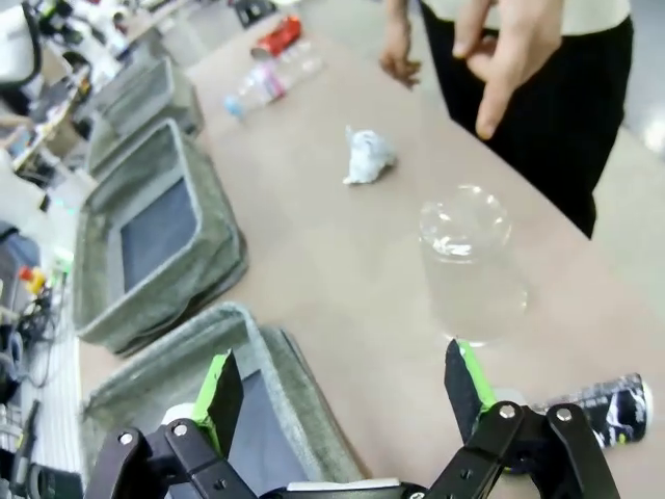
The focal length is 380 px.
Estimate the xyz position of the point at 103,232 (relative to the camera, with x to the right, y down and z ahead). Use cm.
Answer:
(-37.7, -4.2, 55.3)

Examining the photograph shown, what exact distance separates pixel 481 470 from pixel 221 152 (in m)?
0.568

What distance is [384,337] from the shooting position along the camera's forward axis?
313 mm

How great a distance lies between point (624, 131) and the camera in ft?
3.828

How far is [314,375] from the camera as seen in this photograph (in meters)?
0.319

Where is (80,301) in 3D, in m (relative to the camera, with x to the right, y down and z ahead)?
(-0.320, 0.057, 0.411)

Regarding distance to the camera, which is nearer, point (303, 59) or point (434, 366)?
point (434, 366)

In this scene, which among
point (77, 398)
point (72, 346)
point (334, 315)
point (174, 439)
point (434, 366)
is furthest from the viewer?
point (72, 346)

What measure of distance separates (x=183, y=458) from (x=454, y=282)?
27.5 centimetres

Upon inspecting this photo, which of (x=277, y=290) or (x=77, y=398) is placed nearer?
(x=277, y=290)

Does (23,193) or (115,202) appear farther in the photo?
(23,193)

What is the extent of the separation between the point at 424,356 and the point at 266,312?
16.3cm

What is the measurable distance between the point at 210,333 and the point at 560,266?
1.000 ft

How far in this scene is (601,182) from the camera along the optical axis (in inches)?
44.15

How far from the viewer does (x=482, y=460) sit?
75mm

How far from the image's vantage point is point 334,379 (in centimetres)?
31.1

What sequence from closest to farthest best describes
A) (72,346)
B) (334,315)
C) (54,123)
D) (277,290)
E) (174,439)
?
(174,439)
(334,315)
(277,290)
(72,346)
(54,123)

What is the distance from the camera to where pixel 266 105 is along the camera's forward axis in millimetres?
582

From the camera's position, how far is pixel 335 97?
1.705 ft

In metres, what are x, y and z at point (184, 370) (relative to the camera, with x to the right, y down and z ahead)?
(-0.143, 0.110, 0.342)

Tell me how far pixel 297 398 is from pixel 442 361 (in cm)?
11.7

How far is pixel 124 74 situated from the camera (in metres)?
1.771

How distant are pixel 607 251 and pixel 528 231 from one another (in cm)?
101.1
